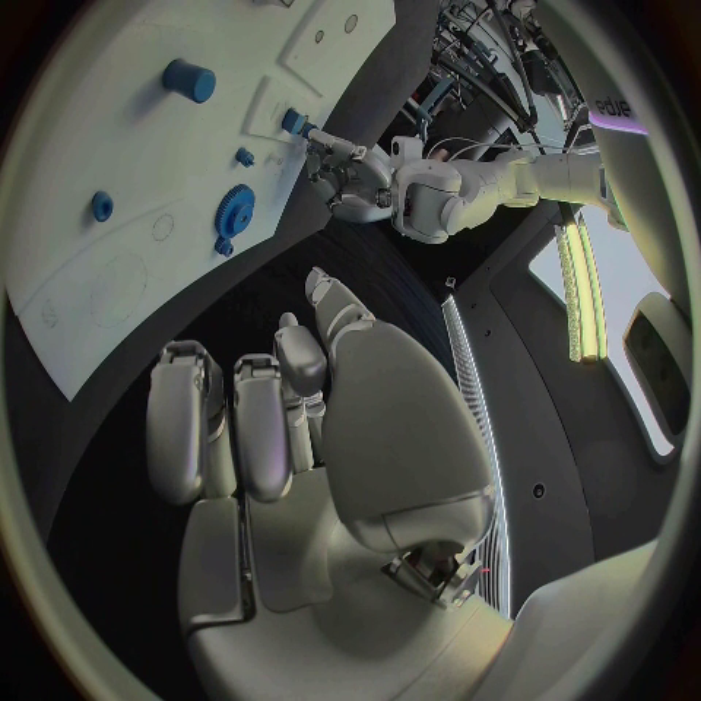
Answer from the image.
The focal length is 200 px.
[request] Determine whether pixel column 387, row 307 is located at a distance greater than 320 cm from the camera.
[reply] no
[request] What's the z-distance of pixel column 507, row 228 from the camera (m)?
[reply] approx. 2.032 m
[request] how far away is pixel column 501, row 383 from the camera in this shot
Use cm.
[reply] approx. 144.8 cm
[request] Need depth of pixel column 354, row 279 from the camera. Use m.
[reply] approx. 1.454 m
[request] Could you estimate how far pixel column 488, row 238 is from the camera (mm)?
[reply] approx. 2222 mm
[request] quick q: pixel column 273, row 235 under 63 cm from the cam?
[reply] yes
